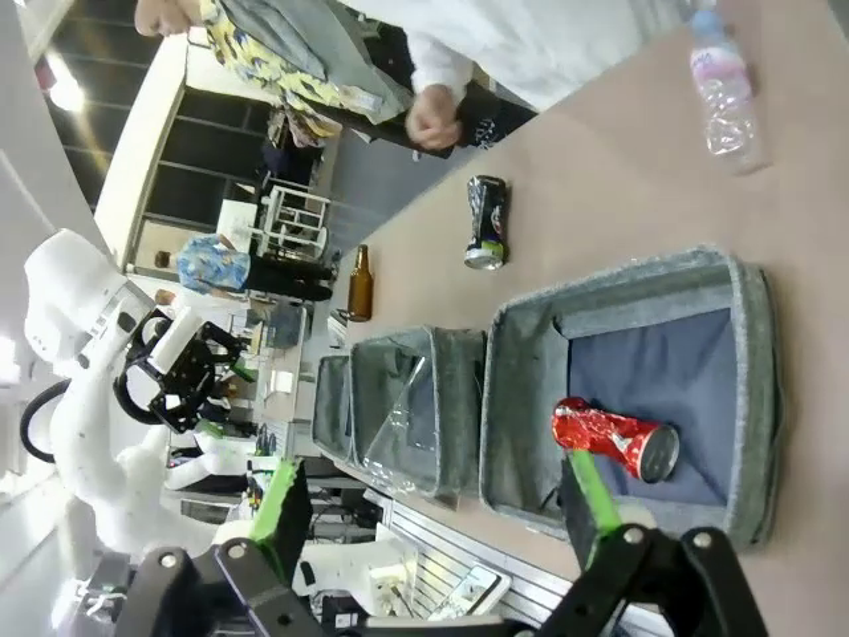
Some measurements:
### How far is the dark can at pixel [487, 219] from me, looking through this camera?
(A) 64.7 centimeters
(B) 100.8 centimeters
A

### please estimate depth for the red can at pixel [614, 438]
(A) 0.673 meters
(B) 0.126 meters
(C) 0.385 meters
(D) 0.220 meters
C

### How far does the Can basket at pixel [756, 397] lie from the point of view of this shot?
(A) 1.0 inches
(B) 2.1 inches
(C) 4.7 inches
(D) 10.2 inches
D

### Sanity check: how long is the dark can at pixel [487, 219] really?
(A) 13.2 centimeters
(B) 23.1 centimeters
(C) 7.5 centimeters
A

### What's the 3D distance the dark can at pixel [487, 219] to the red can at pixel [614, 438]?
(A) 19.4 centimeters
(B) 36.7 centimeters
B

